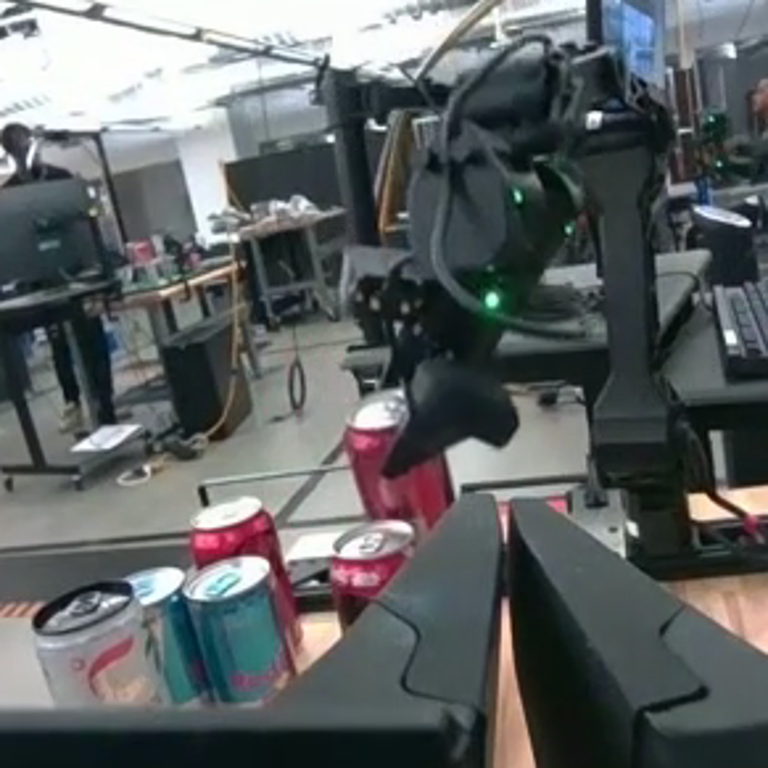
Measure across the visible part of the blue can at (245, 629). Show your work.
Actual size ~ 4.5 cm
Endpoints: (201, 641), (278, 622)
Apparent size = sqrt((278 - 201)**2 + (641 - 622)**2) = 79 px
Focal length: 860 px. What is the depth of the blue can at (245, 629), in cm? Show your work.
Distance = focal length * actual size / apparent size = 860 * 4.5 / 79 = 49.0 cm
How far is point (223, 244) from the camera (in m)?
5.455
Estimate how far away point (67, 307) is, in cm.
419.2
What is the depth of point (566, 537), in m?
0.090
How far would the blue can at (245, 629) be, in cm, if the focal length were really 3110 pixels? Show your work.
Distance = focal length * actual size / apparent size = 3110 * 4.5 / 79 = 177.2 cm
